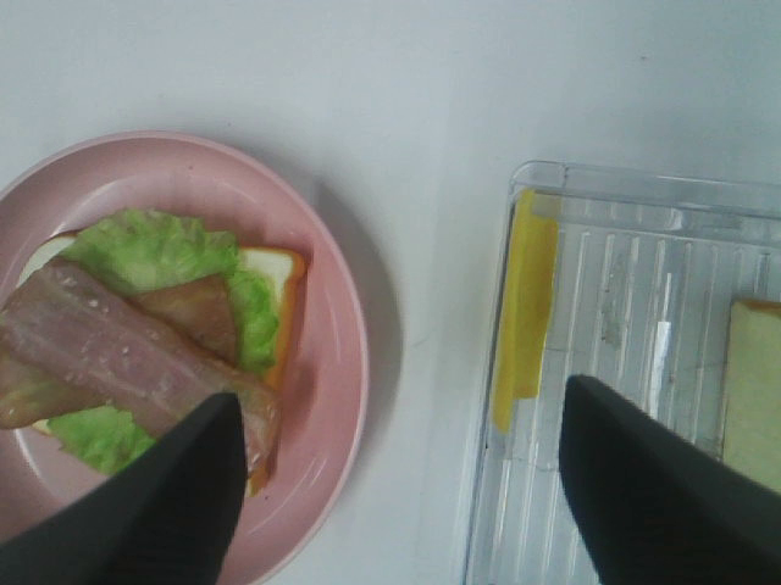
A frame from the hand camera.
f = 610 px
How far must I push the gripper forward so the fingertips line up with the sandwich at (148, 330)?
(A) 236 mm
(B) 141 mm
(B) 141 mm
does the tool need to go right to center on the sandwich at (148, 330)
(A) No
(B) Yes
(A) No
